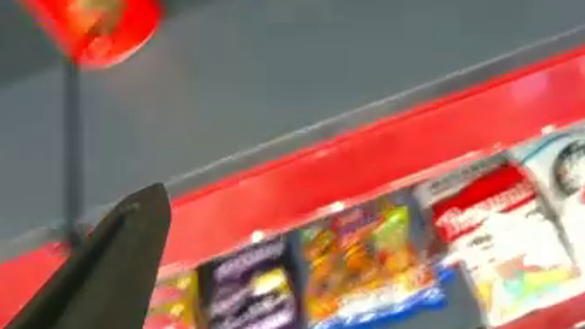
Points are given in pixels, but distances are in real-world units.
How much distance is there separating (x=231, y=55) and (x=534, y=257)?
0.43 meters

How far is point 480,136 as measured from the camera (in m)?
0.30

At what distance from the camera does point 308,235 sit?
697 mm

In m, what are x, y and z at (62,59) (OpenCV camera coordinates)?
(-0.152, -0.069, 0.405)

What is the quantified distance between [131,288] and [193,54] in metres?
0.28

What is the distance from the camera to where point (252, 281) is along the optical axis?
702mm

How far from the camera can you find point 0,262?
32.2cm

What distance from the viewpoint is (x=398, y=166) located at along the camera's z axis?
11.87 inches

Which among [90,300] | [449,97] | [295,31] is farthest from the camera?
[295,31]

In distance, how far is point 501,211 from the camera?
62.7 centimetres

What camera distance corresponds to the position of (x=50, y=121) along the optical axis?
1.207 ft

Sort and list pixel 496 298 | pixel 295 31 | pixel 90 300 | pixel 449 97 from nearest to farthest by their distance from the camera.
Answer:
pixel 90 300 < pixel 449 97 < pixel 295 31 < pixel 496 298

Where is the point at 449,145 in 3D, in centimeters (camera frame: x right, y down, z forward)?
(8.5, -1.0, 29.8)

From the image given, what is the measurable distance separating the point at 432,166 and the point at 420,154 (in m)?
0.01

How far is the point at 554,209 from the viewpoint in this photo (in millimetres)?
627

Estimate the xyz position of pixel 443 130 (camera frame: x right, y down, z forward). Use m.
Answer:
(0.080, -0.018, 0.294)

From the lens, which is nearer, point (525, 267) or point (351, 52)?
point (351, 52)

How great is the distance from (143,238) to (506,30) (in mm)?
247

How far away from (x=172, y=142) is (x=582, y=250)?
0.50 metres

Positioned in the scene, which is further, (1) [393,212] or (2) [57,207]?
(1) [393,212]

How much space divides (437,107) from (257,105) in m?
0.10

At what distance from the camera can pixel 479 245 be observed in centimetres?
62.2

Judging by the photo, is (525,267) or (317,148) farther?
(525,267)
